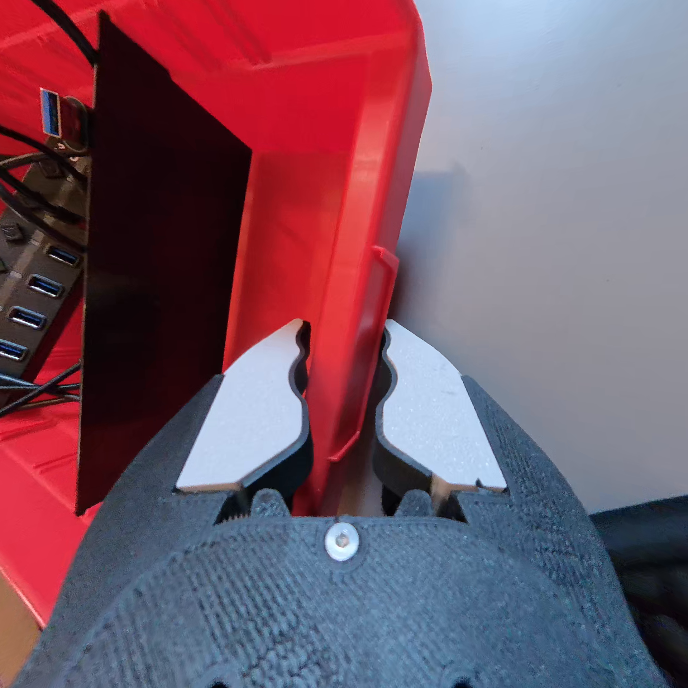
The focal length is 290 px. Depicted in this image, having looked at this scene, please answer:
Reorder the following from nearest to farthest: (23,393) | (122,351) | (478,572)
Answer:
(478,572), (122,351), (23,393)

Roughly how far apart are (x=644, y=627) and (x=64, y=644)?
15.8 cm

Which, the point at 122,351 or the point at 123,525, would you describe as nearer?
the point at 123,525

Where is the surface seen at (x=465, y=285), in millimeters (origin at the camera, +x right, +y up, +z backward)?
(55, 27, -131)

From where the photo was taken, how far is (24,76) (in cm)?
14.0

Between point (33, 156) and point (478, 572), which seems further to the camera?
point (33, 156)

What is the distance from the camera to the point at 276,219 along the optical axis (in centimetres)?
16.1

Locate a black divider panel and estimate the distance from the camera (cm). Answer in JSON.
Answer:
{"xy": [160, 260], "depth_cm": 13.4}

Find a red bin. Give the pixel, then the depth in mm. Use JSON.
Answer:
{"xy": [335, 167], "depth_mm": 144}

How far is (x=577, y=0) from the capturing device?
0.353ft

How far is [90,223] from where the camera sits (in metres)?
0.106

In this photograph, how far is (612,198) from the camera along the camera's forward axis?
10.7cm

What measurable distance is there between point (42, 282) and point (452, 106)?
0.244m

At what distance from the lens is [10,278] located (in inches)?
6.67

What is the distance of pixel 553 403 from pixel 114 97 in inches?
8.01

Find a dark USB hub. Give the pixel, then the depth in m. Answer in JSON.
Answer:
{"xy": [33, 297], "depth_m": 0.175}

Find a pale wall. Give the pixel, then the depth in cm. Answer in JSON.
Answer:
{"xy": [558, 223], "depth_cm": 11.5}

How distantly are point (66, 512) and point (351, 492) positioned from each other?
0.459 ft

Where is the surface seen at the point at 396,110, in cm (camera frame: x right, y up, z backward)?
(1.6, 7.1, -8.7)

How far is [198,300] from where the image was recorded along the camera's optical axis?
0.157m

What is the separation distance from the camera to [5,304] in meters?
0.172
